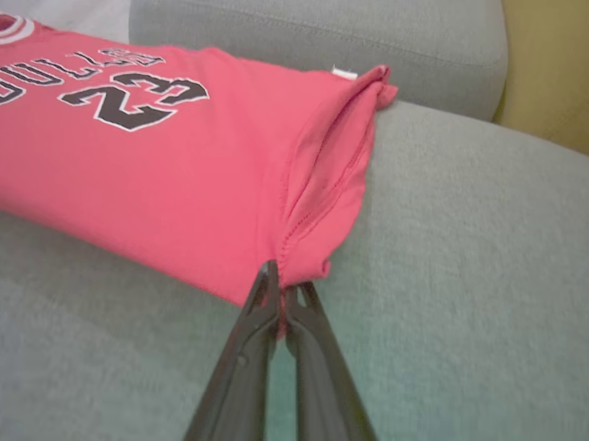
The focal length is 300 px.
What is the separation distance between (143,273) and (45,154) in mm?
89

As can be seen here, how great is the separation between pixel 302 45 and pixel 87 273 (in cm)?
38.3

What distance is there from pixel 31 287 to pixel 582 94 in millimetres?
526

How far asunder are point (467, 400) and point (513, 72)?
0.47 metres

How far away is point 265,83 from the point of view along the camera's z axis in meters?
0.24

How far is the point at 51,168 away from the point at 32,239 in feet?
0.14

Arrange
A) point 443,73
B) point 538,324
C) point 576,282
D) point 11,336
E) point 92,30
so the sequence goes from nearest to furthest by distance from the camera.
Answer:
point 11,336, point 538,324, point 576,282, point 443,73, point 92,30

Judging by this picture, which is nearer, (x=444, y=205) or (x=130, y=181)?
(x=130, y=181)

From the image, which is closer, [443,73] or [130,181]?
[130,181]

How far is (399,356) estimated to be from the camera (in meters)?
0.16

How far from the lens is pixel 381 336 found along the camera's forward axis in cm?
16.2

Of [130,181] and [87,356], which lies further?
[130,181]

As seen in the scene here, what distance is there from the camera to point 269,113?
212 mm

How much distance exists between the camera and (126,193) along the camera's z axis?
0.512 feet

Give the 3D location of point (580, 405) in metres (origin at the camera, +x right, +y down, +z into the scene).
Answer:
(0.158, 0.101, 0.158)

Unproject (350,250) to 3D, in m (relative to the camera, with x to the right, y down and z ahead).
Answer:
(0.034, 0.018, 0.187)

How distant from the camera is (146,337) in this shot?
5.67 inches

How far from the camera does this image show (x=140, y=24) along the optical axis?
0.44 m

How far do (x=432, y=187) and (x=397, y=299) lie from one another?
0.10 metres

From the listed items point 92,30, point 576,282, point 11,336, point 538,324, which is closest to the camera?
point 11,336

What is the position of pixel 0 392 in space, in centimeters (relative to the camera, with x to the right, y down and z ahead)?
(-13.9, 8.1, 12.5)

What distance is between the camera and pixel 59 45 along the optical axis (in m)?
0.26

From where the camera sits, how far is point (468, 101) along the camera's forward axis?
42.9cm
